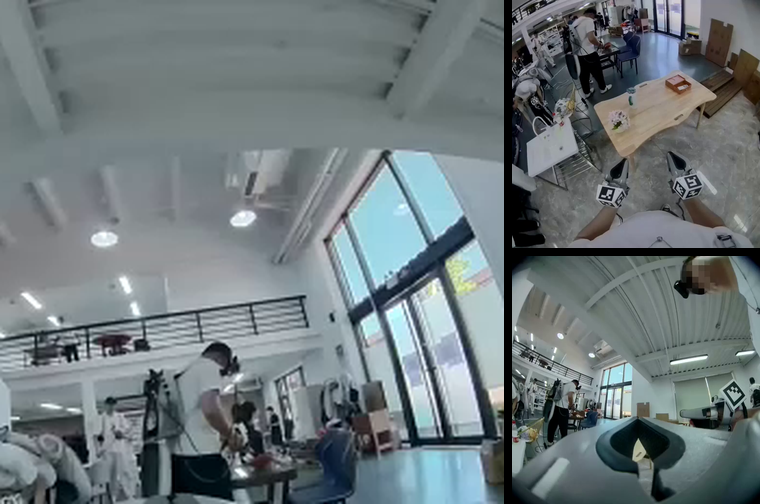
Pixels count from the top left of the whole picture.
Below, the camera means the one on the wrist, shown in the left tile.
From where the picture was taken, the spot at pixel column 294, row 281 is about 26.8 feet away.
The depth of the spot at pixel column 1, row 122 is 4.5 feet.
The distance from the spot at pixel column 294, row 281 to the spot at pixel column 133, row 135 is 22.8 feet.
Of the spot at pixel column 413, row 159 and the spot at pixel column 133, row 135, the one in front from the camera's view is the spot at pixel column 133, row 135.
Of the spot at pixel column 299, row 309 and the spot at pixel column 422, row 272, the one in front from the camera's view is the spot at pixel column 422, row 272.
In this image, the depth of the spot at pixel column 326, row 59 is roughly 5.6 feet.
